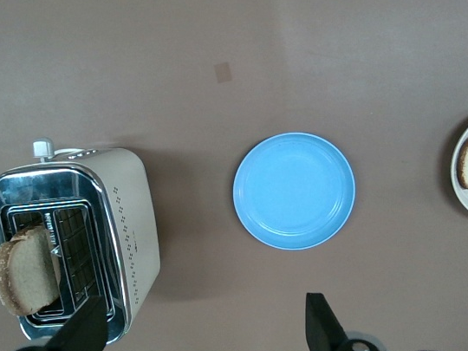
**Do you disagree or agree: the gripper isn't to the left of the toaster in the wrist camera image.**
agree

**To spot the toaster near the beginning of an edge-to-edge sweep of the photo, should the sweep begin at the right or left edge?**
left

